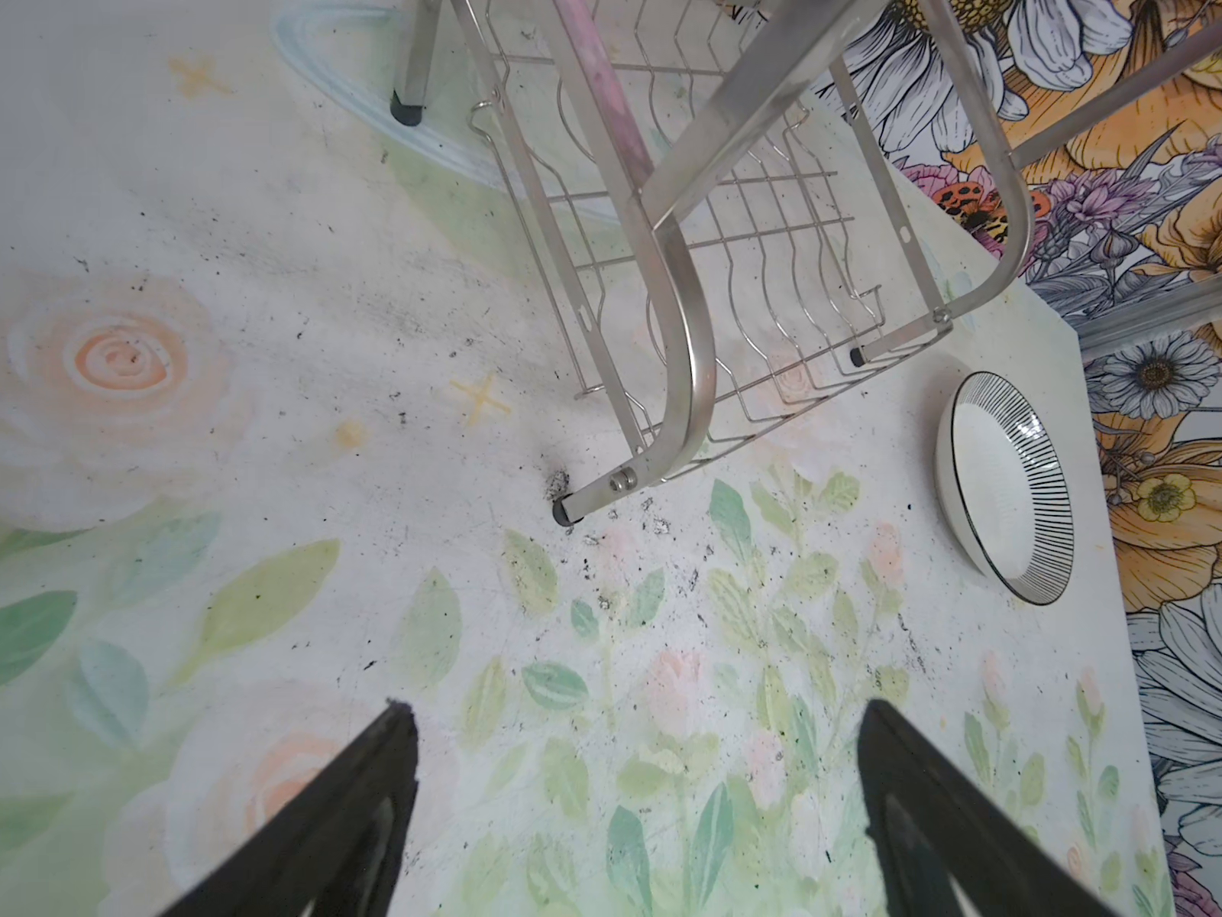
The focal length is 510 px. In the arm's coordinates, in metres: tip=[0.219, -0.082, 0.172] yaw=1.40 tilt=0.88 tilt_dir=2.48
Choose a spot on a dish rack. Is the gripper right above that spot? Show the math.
Dish rack: at (688, 334)
Going straight down, the gripper lands at: (463, 656)
Gap right in the image ~ 0.027 m
Gap up in the image ~ 0.094 m
Image right, in the arm's axes = (cos(yaw), sin(yaw)) = (cos(1.40), sin(1.40)) = (0.170, 0.985)
Image up, in the arm's axes = (-sin(yaw), cos(yaw)) = (-0.985, 0.170)
Move = gap right * image right + gap up * image up = 0.027 * (0.170, 0.985) + 0.094 * (-0.985, 0.170) = (-0.088, 0.043) m
Target = tip + move = (0.219, -0.082) + (-0.088, 0.043) = (0.131, -0.039) m
Distance to move = sqrt((-0.088)**2 + 0.043**2) = 0.098 m
Lined up (within 0.02 m)? 0.098 >= 0.02, so no
